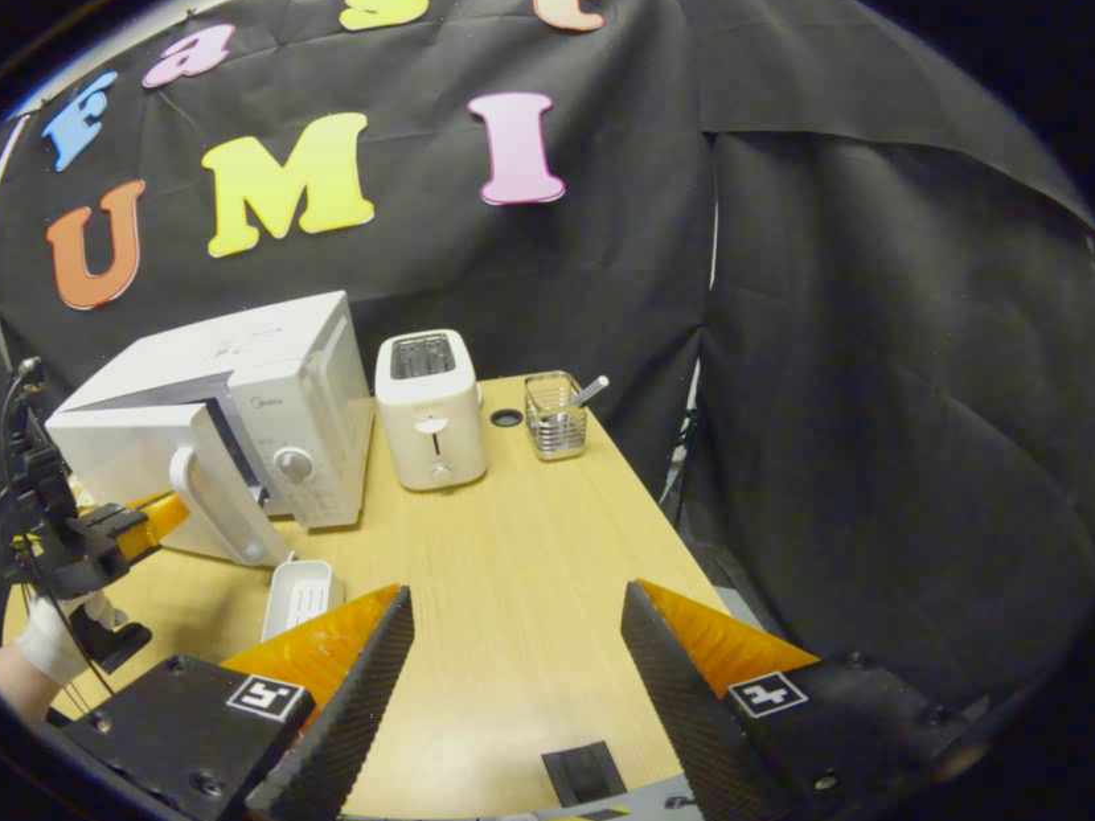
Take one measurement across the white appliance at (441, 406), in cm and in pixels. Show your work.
Real size ≈ 12.1 cm
Edges: (381, 418), (480, 400)
Apparent size = √((480 - 381)² + (418 - 400)²) = 101 px
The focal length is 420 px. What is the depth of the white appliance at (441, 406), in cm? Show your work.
Distance = focal length × real size / apparent size = 420 × 12.1 / 101 = 50.3 cm
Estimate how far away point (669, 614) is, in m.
0.112
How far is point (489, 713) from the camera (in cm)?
28.7
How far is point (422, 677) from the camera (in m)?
0.322
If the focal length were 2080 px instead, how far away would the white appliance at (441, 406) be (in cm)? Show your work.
Distance = focal length × real size / apparent size = 2080 × 12.1 / 101 = 249.2 cm
